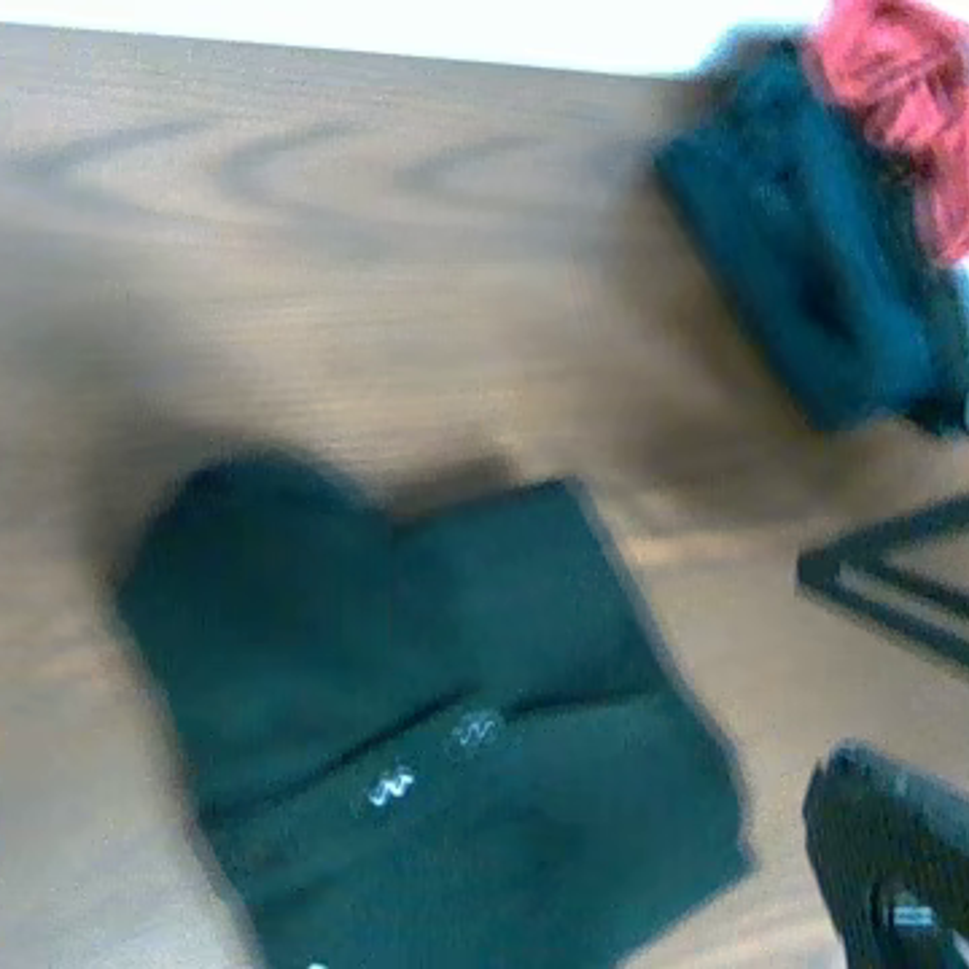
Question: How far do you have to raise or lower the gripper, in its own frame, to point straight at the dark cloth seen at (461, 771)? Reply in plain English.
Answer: The TCP, moving up or down in gripper coordinates to center on the dark cloth seen at (461, 771), needs to go 0.162 metres down.

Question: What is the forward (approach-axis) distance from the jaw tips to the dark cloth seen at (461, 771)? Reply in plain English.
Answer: The approach-axis offset between the TCP and the dark cloth seen at (461, 771) is 0.171 metres.

